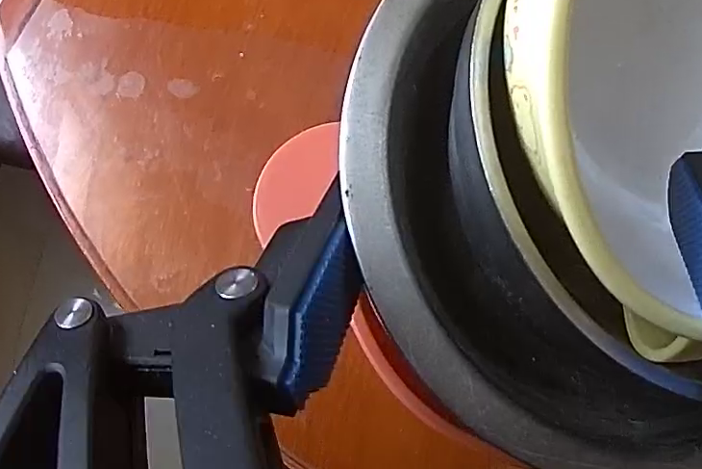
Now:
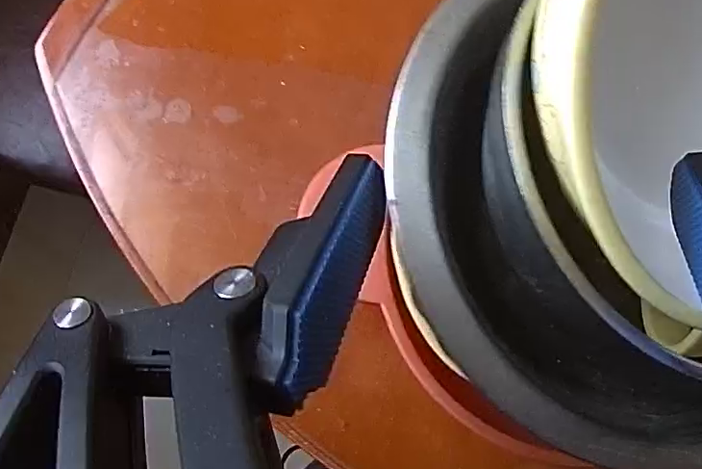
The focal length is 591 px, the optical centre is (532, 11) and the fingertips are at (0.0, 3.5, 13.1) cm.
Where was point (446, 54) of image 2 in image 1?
[409, 24]
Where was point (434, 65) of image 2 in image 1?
[395, 36]
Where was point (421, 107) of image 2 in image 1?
[380, 82]
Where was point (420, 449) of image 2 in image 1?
[387, 451]
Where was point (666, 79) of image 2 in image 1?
[651, 52]
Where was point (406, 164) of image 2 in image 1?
[363, 146]
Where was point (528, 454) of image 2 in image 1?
[500, 459]
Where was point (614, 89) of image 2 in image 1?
[592, 68]
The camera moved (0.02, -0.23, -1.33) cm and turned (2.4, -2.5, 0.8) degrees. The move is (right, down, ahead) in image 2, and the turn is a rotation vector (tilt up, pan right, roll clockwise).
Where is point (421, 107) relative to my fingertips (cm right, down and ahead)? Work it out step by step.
In image 1: (380, 82)
Lens distortion: too large to triangulate
Depth by eye ≈ 12.1 cm
Right of the camera = (x - centre x) × depth / focal length = (421 - 532) × 12.1 / 591 = -2.3 cm
Down from the camera = (y - centre y) × depth / focal length = (107 - 11) × 12.1 / 591 = 2.0 cm
From the fingertips = (right, down, depth) - fingertips = (-2.3, 2.0, 12.1) - (0.0, 3.5, 13.1) = (-2.3, -1.5, -1.0) cm
If I closed now, would that point be between the fingertips? maybe
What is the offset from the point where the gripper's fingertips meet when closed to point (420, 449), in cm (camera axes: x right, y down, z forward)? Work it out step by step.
In image 1: (387, 451)
Lens distortion: significant, but it mostly cancels in the depth
Without the rotation = (387, 451) rotated by (-2.4, 2.5, -0.8) degrees = (416, 488)
Parallax in y = 488 - 449 = 39 px
Pixels from centre = 488 - 11 = 477 px
Depth = (focal length × move down - pixels from centre × move ahead) / parallax = (591 × (-0.23) - 477 × (-1.33)) / 39 = (-135.93 - (-634.41)) / 39 = 498.48 / 39 = 12.8 cm
Right of the camera ≈ -3.1 cm
Down from the camera ≈ 12.0 cm
From the fingertips = (right, down, depth) - fingertips = (-3.1, 12.0, 12.8) - (0.0, 3.5, 13.1) = (-3.1, 8.5, -0.3) cm
If I closed now, would that point be between the fingertips? no
